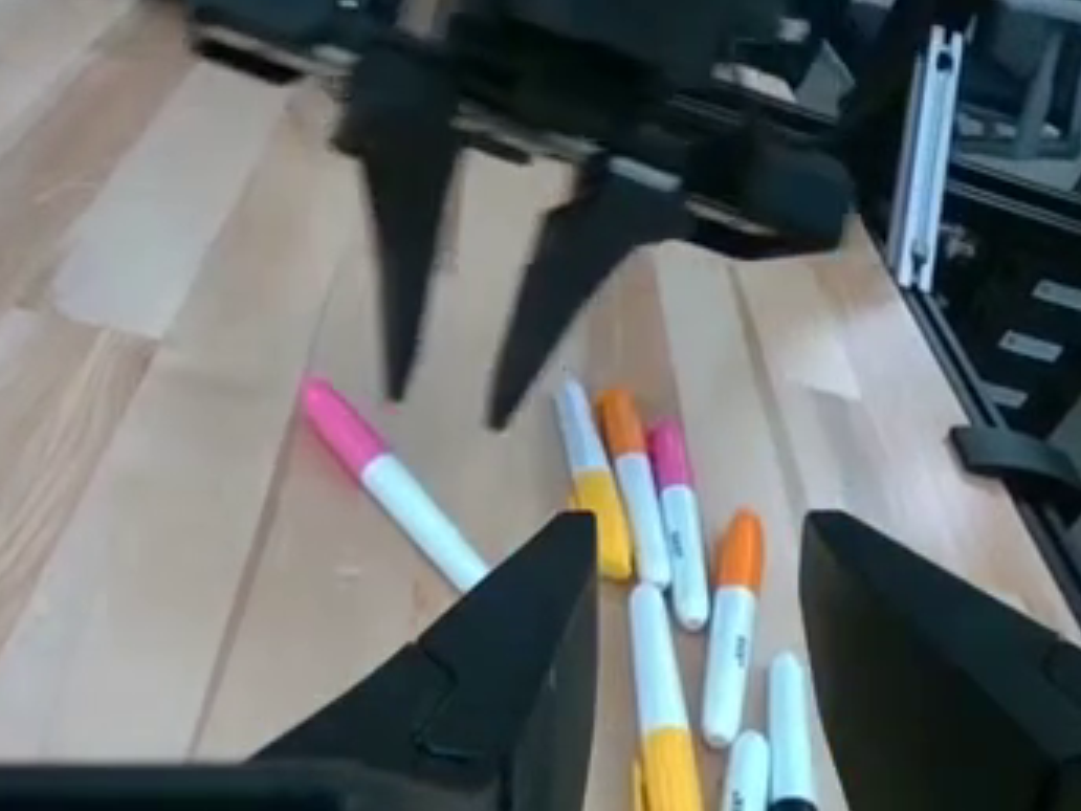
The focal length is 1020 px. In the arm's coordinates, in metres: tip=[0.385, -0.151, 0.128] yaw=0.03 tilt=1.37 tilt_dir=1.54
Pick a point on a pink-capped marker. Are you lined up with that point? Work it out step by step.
Pink-capped marker: at (667, 441)
Going straight down, the gripper lands: below the picture
Gap right in the picture ≈ 0.042 m
Gap up in the picture ≈ 0.200 m
Picture right, in the arm's axes = (cos(yaw), sin(yaw)) = (cos(0.03), sin(0.03)) = (1.000, 0.030)
Picture up, in the arm's axes = (-sin(yaw), cos(yaw)) = (-0.030, 1.000)
Move = gap right × picture right + gap up × picture up = 0.042 × (1.000, 0.030) + 0.200 × (-0.030, 1.000) = (0.036, 0.201) m
Goal = tip + move = (0.385, -0.151) + (0.036, 0.201) = (0.421, 0.050) m
Distance to move = √(0.036² + 0.201²) = 0.204 m
Lined up (within 0.02 m)? 0.204 ≥ 0.02, so no
